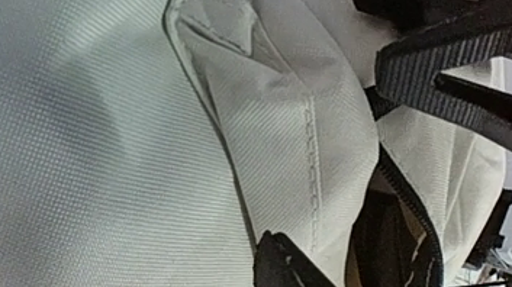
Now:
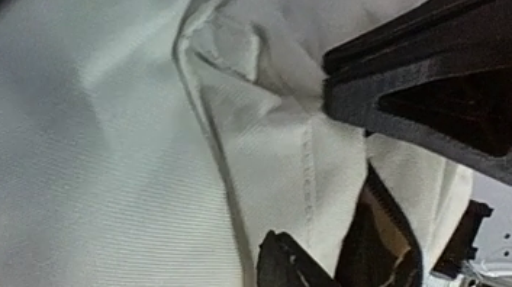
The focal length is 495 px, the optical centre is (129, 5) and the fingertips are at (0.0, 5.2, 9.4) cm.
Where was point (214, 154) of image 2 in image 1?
[216, 132]
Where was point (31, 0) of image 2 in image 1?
out of view
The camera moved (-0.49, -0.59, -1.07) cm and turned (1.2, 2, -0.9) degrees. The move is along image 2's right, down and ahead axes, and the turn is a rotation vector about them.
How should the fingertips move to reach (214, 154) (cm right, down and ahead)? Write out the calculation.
Match in image 1: (216, 132)
Lens distortion: too large to triangulate
Estimated depth ≈ 14.5 cm
Right of the camera ≈ 2.6 cm
Down from the camera ≈ 4.6 cm
From the fingertips = (right, down, depth) − fingertips = (2.6, 4.6, 14.5) − (0.0, 5.2, 9.4) = (2.6, -0.6, 5.1) cm
Between the fingers? no
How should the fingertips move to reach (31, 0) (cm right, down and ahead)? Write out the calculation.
Match in image 1: out of view, so can't triangulate
Estimated depth ≈ 12.2 cm
Right of the camera = (x − centre x) × depth ÷ focal length = (31 − 129) × 12.2 ÷ 495 = -2.4 cm
Down from the camera = (y − centre y) × depth ÷ focal length = (0 − 5) × 12.2 ÷ 495 = -0.1 cm
From the fingertips = (right, down, depth) − fingertips = (-2.4, -0.1, 12.2) − (0.0, 5.2, 9.4) = (-2.4, -5.3, 2.8) cm
Between the fingers? no
